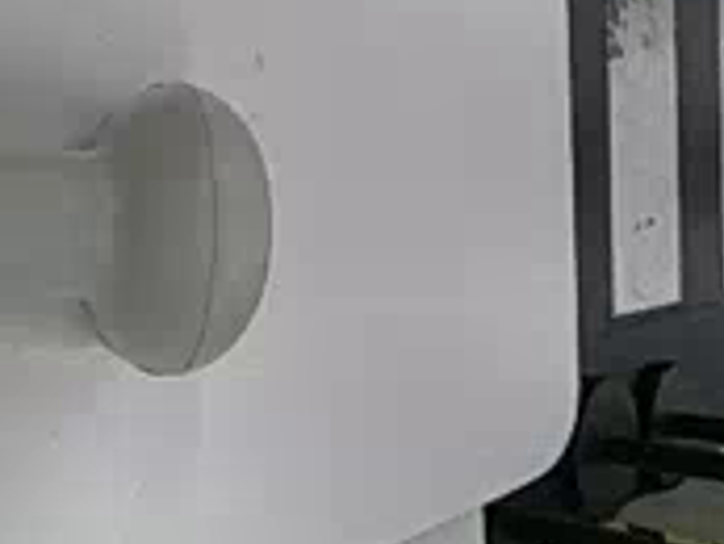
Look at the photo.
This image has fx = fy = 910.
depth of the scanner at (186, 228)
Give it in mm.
201 mm
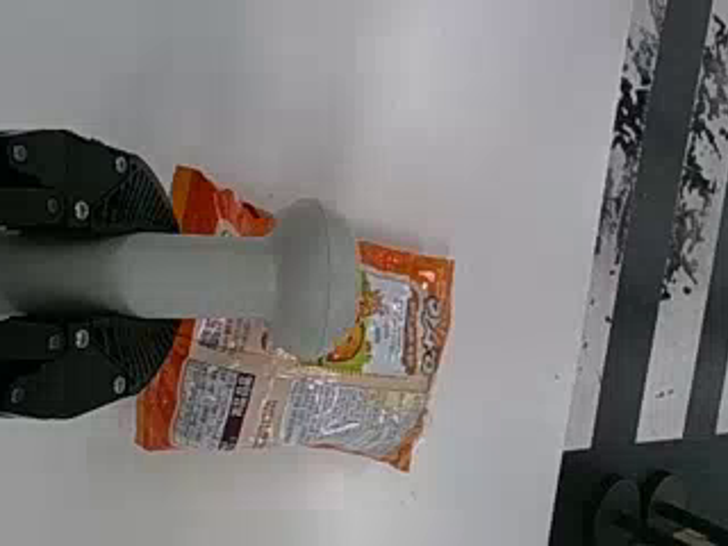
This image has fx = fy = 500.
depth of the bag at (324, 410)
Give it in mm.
301 mm
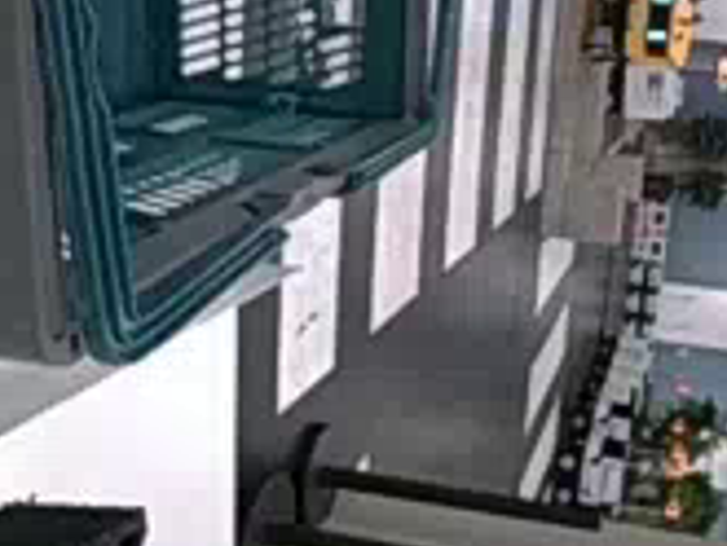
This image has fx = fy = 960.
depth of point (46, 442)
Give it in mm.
498 mm
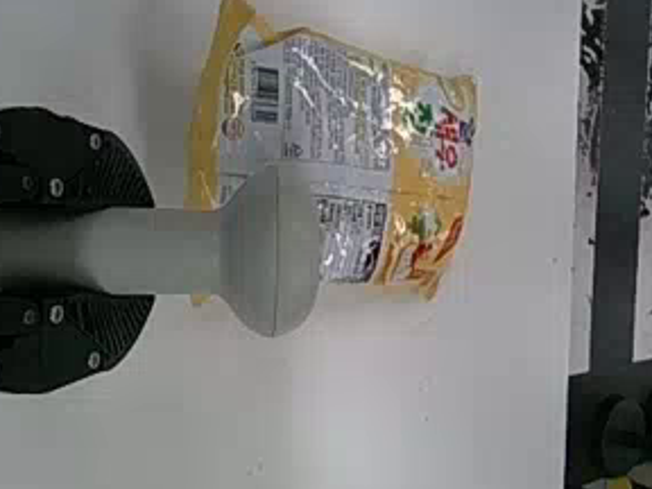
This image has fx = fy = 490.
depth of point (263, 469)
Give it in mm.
356 mm
